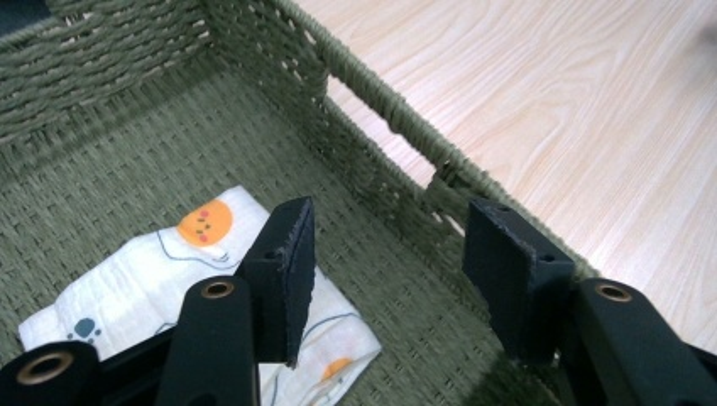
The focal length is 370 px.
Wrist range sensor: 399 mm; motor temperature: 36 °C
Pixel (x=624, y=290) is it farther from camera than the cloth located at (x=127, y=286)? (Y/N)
N
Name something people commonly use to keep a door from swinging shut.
a doorstop
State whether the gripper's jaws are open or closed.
The gripper is open.
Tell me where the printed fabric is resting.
in the woven basket
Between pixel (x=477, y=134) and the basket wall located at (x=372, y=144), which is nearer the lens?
the basket wall located at (x=372, y=144)
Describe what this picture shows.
A black two-fingered gripper is held over a green woven basket with a folded white printed cloth inside, on a light wood-grain surface.
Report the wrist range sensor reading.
The wrist range sensor reads 399 mm.
